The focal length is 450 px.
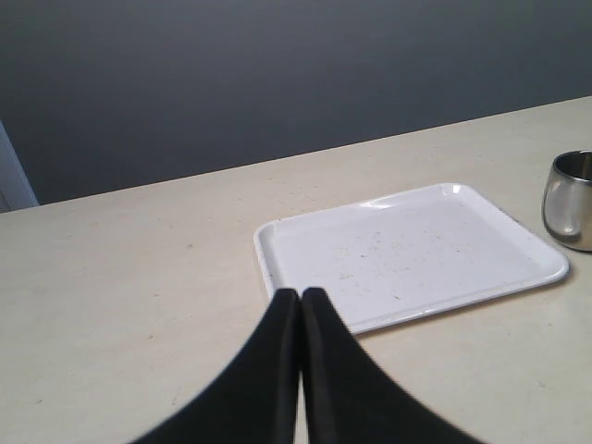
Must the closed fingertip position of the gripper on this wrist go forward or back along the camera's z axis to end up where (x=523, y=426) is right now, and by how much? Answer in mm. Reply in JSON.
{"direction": "forward", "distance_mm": 171}

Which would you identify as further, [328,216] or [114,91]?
[114,91]

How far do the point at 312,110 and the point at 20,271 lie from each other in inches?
22.36

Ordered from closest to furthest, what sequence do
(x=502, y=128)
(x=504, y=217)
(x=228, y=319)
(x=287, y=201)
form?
(x=228, y=319), (x=504, y=217), (x=287, y=201), (x=502, y=128)

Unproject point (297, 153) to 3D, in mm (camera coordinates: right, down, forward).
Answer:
(6, -99, 931)

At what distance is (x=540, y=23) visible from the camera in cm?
89.9

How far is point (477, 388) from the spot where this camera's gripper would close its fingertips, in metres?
0.255

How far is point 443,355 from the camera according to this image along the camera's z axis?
1.134 feet

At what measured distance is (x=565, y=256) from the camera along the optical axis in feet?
1.384

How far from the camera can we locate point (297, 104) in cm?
88.2

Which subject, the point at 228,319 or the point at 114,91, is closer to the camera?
the point at 228,319

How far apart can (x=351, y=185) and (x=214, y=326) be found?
0.945ft

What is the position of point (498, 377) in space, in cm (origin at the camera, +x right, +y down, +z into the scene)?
(14.4, 12.4, 32.4)

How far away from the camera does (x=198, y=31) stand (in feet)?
2.582

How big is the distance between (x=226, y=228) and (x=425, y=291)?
0.251 meters

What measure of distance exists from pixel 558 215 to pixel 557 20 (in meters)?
0.656

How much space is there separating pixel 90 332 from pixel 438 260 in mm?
335

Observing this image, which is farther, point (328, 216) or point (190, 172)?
point (190, 172)

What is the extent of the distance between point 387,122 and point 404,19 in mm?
197

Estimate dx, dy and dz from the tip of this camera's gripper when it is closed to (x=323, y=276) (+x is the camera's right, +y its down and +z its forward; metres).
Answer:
(0.027, 0.041, 0.325)

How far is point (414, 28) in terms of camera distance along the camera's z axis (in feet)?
2.816

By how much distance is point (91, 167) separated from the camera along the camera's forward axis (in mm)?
865

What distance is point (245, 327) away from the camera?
1.306 feet

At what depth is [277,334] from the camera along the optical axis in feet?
0.298

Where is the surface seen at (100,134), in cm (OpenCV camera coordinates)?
(-35.6, -12.3, 84.1)

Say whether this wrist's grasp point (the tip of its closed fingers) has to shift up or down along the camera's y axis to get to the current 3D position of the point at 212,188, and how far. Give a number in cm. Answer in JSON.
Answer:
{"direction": "up", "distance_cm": 5.1}

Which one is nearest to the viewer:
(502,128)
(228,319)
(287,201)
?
(228,319)
